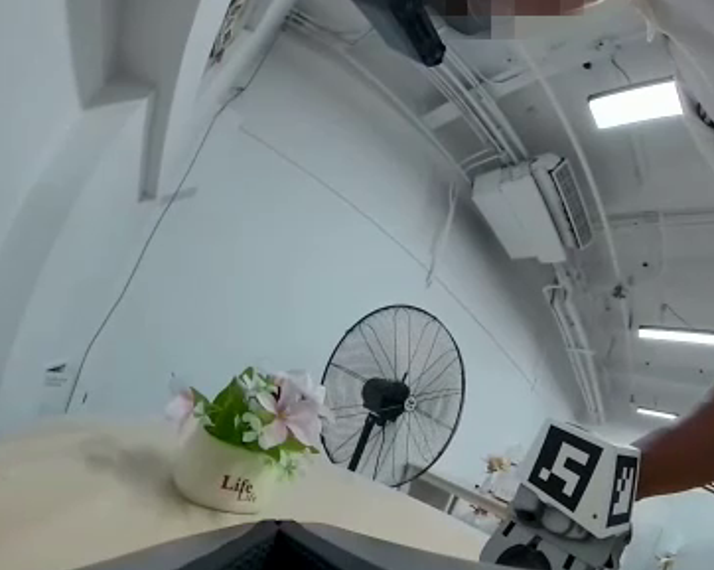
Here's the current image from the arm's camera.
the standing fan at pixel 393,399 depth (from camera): 123.2 cm
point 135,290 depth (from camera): 112.8 cm
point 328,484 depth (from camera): 54.2 cm
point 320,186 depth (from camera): 191.5 cm
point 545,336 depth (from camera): 413.6 cm
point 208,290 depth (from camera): 136.2 cm
